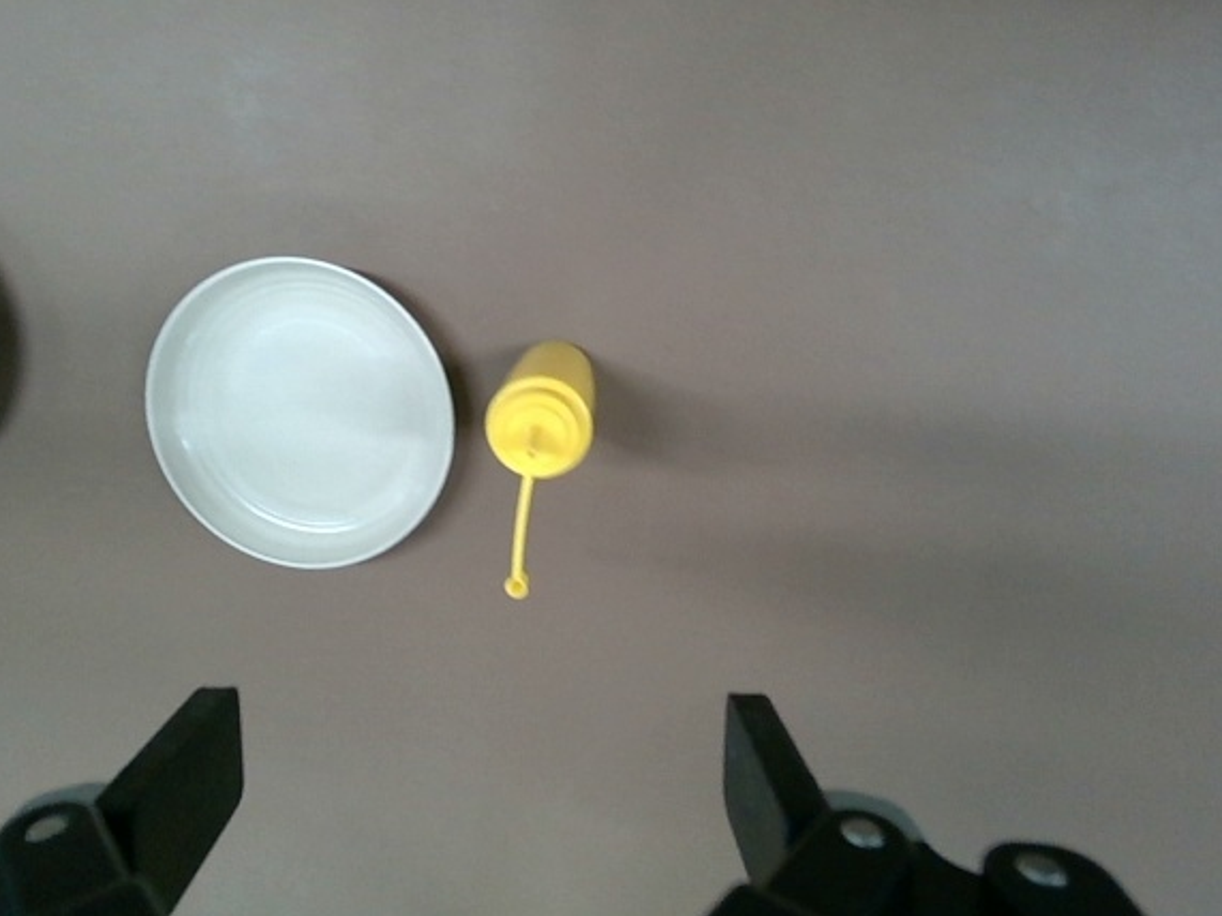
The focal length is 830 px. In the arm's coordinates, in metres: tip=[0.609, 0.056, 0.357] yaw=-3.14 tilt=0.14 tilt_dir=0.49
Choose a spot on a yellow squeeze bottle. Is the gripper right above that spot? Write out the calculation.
Yellow squeeze bottle: at (542, 416)
Spot straight below the gripper: (576, 456)
Error right in the image ≈ -0.014 m
Error up in the image ≈ 0.019 m
Image right, in the arm's axes = (cos(yaw), sin(yaw)) = (cos(-3.14), sin(-3.14)) = (-1.000, -0.002)
Image up, in the arm's axes = (-sin(yaw), cos(yaw)) = (0.002, -1.000)
Move = error right * image right + error up * image up = -0.014 * (-1.000, -0.002) + 0.019 * (0.002, -1.000) = (0.014, -0.019) m
Target = tip + move = (0.609, 0.056) + (0.014, -0.019) = (0.623, 0.037) m
Distance to move = sqrt(0.014^2 + (-0.019)^2) = 0.024 m
Lined up (within 0.02 m)? 0.024 >= 0.02, so no
